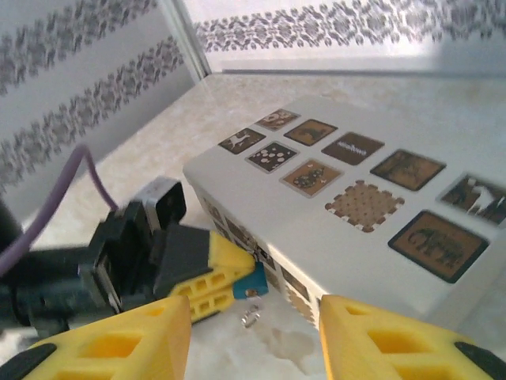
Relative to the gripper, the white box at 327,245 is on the right.
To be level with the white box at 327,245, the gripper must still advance 9.7 cm.
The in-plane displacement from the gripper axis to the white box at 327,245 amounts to 4.8 cm right and 4.5 cm down.
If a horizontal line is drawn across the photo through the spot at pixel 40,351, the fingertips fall above it.
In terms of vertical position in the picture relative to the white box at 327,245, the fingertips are further down.
